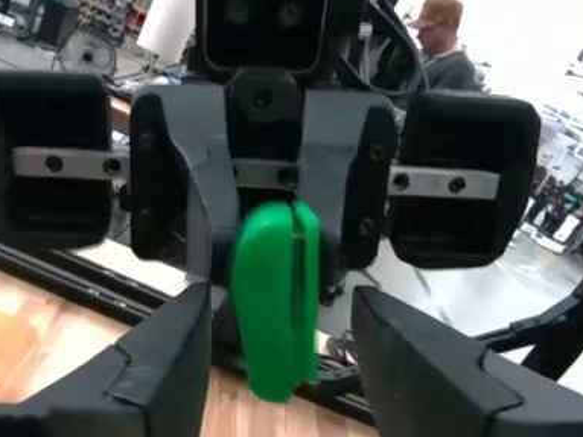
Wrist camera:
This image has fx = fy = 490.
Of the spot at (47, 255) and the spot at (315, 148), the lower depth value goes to the spot at (315, 148).
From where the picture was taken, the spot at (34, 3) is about 179.0 inches away.
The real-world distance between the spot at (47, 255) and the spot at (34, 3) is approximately 196.2 inches.
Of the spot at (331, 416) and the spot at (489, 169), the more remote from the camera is the spot at (331, 416).
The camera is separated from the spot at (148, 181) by 6.1 inches.
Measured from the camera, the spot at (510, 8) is 189.0 inches away.
